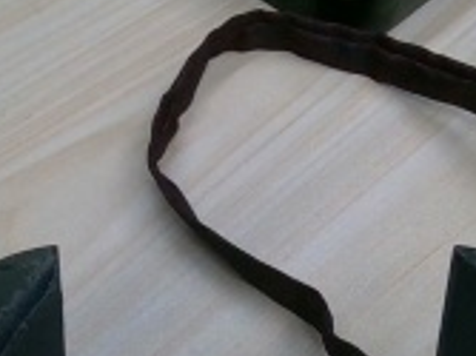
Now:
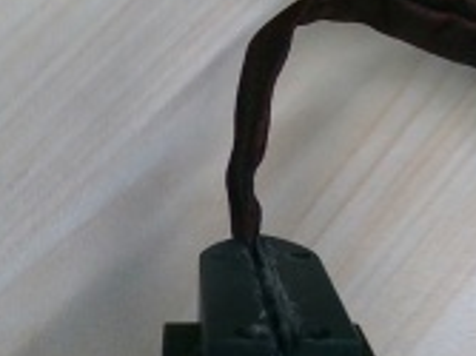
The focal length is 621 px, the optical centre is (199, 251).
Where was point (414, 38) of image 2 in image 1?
[320, 56]
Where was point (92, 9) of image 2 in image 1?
[99, 30]
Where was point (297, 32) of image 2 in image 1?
[238, 49]
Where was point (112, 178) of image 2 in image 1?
[92, 122]
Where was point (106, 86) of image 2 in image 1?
[99, 71]
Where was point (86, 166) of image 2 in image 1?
[75, 115]
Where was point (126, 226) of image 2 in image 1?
[95, 152]
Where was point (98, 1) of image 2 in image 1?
[104, 25]
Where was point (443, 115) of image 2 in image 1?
[338, 102]
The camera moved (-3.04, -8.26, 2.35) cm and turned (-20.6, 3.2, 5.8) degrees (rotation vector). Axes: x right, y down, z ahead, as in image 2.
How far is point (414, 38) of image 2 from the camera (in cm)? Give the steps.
Match in image 1: (320, 56)
Lens distortion: small
Corrected for the turn = (320, 56) rotated by (20.6, -3.2, -5.8) degrees = (269, -244)
Disparity in y = -244 - 38 = -282 px
Pixels from centre = -244 - 251 = -495 px
Depth = (focal length * move down - pixels from centre * move ahead) / disparity = (621 * (-8.26) - (-495) * 2.35) / (-282) = (-5129.46 - (-1163.25)) / (-282) = -3966.21 / (-282) = 14.1 cm
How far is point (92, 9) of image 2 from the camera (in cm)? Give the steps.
Match in image 1: (99, 30)
Lens distortion: small
Corrected for the turn = (99, 30) rotated by (20.6, -3.2, -5.8) degrees = (-5, -261)
Disparity in y = -261 - 9 = -270 px
Pixels from centre = -261 - 251 = -512 px
Depth = (focal length * move down - pixels from centre * move ahead) / disparity = (621 * (-8.26) - (-512) * 2.35) / (-270) = (-5129.46 - (-1203.2)) / (-270) = -3926.26 / (-270) = 14.5 cm
